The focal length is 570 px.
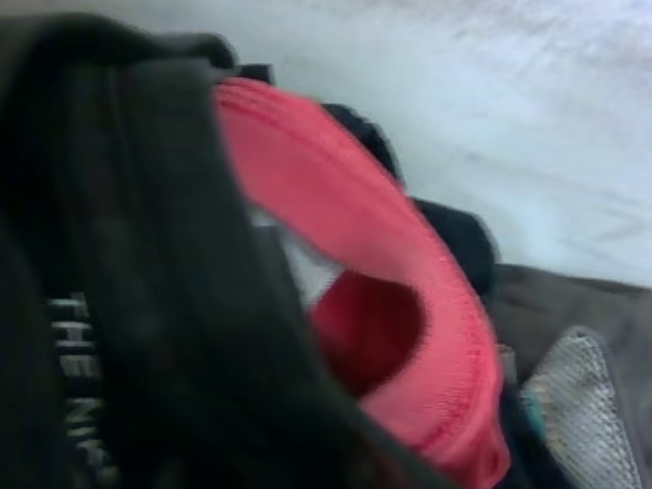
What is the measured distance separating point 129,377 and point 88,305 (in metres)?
0.011

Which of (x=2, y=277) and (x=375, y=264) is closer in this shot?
(x=2, y=277)

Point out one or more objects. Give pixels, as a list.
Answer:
- red collar (405, 328)
- grey garment (615, 405)

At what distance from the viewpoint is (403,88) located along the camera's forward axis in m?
0.162

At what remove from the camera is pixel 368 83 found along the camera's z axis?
163 mm

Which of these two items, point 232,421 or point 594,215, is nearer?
point 232,421

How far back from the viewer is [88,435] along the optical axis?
0.069m

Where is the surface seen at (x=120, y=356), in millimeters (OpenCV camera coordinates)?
(-28, 15, 74)

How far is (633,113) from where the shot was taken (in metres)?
0.154

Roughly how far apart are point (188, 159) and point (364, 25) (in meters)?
0.084

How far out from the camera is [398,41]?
15.1 cm

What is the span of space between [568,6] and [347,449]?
0.369 feet

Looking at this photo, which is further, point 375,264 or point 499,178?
point 499,178

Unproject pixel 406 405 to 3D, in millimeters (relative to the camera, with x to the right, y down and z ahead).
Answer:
(12, 25, 89)

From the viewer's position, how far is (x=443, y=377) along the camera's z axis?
94 millimetres

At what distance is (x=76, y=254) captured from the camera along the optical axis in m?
0.076

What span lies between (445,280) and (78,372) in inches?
2.51

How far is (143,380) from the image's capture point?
0.245 feet
